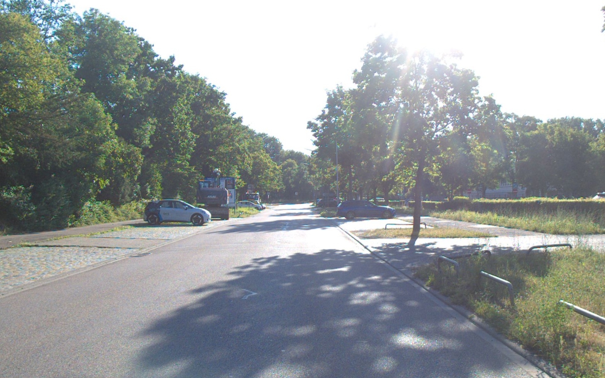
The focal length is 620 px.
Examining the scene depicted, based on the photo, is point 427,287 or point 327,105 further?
point 327,105

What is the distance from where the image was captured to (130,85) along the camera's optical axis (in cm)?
4870

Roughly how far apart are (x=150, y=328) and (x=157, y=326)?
0.12 meters

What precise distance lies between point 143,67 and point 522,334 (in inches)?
2195

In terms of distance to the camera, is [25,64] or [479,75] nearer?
[479,75]

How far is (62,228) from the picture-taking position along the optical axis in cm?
3193

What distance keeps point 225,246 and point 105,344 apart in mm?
14793

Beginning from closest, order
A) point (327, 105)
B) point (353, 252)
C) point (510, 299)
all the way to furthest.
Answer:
point (510, 299) → point (353, 252) → point (327, 105)

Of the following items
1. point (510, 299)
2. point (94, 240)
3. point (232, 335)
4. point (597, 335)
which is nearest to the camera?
point (597, 335)

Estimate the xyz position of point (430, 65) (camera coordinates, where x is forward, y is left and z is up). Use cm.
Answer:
(2485, -516, 473)

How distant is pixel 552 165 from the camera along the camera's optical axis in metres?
71.4

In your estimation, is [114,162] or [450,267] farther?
[114,162]

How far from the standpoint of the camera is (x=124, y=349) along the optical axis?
638cm

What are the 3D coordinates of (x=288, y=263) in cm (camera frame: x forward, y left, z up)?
(1508, 33, -174)

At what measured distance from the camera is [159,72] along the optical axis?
58.5 metres

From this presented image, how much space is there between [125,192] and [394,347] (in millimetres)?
41221

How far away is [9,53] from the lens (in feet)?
90.6

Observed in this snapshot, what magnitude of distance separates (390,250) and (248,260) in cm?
550

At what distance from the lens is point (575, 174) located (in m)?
67.3

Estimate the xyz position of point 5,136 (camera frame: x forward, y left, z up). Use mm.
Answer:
(29522, 14120, 2388)

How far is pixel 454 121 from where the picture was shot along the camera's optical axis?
85.9 feet

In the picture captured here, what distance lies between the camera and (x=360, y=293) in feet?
33.6

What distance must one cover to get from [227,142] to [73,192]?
47012 mm
